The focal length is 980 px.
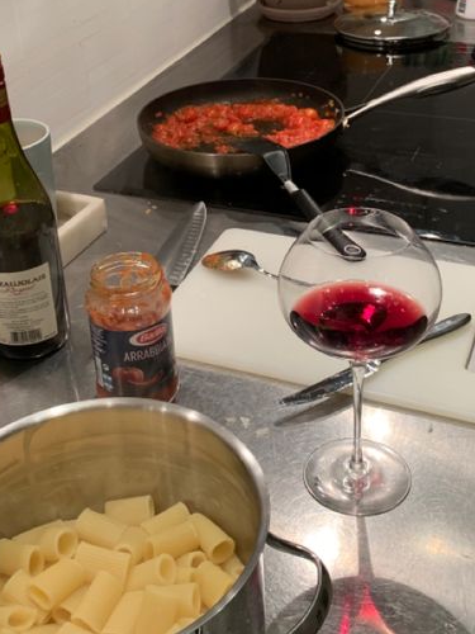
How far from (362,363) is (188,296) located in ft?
1.11

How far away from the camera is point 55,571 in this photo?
701mm

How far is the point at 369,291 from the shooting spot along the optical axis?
0.85m

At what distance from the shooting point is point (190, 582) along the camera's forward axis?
2.29 ft

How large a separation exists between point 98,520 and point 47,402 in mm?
256

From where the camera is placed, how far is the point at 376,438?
94cm

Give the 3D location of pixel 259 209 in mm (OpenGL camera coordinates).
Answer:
(29, 142, -1292)

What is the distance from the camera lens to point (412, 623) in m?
0.77

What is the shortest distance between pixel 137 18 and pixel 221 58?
22 centimetres

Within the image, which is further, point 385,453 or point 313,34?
point 313,34

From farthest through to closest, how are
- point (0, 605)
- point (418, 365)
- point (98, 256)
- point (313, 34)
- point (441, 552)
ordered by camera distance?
point (313, 34)
point (98, 256)
point (418, 365)
point (441, 552)
point (0, 605)

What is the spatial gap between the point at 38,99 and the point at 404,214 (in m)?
0.58

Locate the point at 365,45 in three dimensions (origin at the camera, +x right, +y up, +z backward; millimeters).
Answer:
(244, 516, -1822)

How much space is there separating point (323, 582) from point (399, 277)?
300mm

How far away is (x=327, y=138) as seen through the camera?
4.38ft

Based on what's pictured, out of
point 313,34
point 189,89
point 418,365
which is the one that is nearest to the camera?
point 418,365

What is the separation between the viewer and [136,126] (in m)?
1.57

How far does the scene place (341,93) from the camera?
65.6 inches

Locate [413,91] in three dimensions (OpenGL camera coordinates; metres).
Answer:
(0.28, 0.36, -1.56)

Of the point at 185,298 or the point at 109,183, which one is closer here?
the point at 185,298

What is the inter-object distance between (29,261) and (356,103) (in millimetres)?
828

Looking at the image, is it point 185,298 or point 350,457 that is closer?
point 350,457

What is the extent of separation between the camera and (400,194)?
1.33 metres
